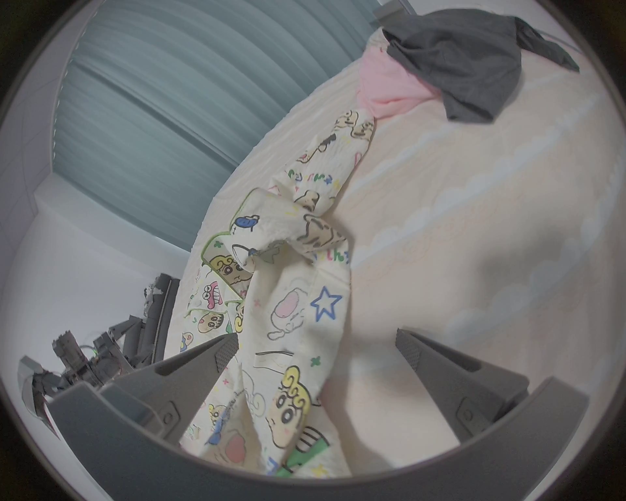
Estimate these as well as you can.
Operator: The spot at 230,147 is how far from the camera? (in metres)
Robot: roughly 1.18m
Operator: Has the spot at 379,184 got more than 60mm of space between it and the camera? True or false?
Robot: true
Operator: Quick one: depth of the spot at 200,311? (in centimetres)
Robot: roughly 27cm
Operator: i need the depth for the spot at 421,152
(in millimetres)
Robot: roughly 128mm
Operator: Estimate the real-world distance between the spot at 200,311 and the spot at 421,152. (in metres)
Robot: roughly 0.40m
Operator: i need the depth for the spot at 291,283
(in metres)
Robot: roughly 0.16m
